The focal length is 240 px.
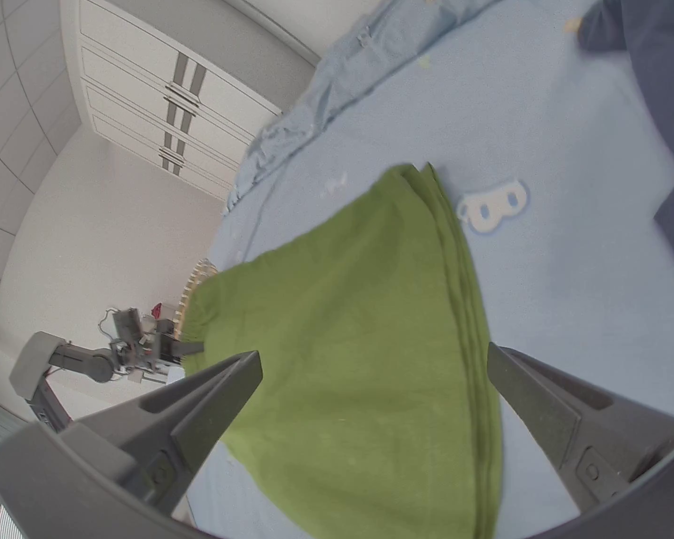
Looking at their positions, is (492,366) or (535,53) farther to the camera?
(535,53)

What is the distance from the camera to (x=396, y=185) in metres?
0.158

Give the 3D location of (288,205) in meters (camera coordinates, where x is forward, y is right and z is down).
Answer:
(0.451, -0.093, -0.119)

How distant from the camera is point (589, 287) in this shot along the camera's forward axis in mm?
79

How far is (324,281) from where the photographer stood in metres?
0.191

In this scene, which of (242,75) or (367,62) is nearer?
(367,62)

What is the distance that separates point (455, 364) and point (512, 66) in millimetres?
254

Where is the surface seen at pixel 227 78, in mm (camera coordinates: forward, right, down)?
(972, -595, -941)

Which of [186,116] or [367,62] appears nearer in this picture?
[367,62]

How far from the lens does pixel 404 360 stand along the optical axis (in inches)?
5.59

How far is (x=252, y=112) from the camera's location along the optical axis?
3.896ft

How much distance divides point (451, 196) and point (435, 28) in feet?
1.083

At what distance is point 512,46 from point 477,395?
0.997ft

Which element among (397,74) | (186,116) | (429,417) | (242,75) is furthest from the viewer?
(186,116)

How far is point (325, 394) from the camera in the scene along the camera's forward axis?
0.172 meters

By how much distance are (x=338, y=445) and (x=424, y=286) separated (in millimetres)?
115

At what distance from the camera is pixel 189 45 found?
804 millimetres

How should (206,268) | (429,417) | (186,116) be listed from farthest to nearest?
(186,116), (206,268), (429,417)

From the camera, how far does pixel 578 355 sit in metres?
0.076

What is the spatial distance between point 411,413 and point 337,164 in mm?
330

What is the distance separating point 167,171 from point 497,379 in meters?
2.831

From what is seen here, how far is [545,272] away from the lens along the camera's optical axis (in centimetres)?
9.8

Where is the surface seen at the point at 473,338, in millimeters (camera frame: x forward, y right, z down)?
(119, 72, 39)
